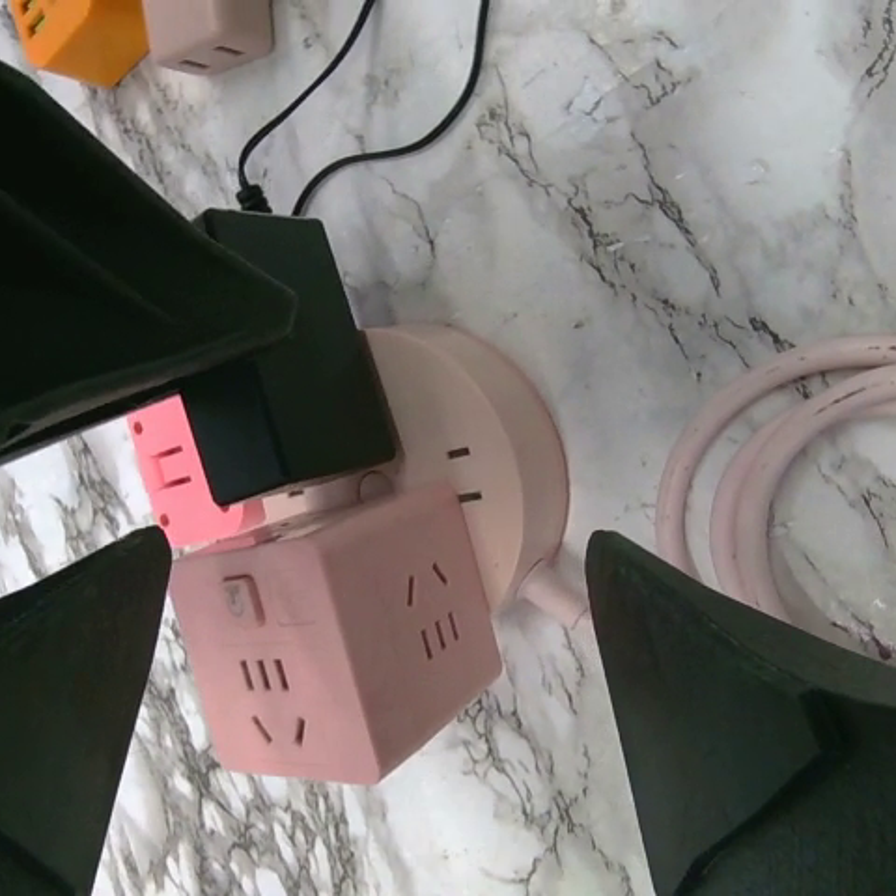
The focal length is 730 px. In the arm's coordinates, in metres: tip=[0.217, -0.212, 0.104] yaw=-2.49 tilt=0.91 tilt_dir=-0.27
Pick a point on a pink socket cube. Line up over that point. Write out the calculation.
Pink socket cube: pixel (338, 635)
Going straight down, the gripper lands at: (519, 494)
Gap right in the picture ≈ -0.011 m
Gap up in the picture ≈ -0.022 m
Picture right, in the arm's axes = (cos(yaw), sin(yaw)) = (cos(-2.49), sin(-2.49)) = (-0.795, -0.606)
Picture up, in the arm's axes = (-sin(yaw), cos(yaw)) = (0.606, -0.795)
Move = gap right × picture right + gap up × picture up = -0.011 × (-0.795, -0.606) + (-0.022) × (0.606, -0.795) = (-0.005, 0.024) m
New position = tip + move = (0.217, -0.212) + (-0.005, 0.024) = (0.212, -0.188) m
Distance to move = √((-0.005)² + 0.024²) = 0.025 m
Lined up before moving (within 0.02 m)? 0.025 ≥ 0.02, so no
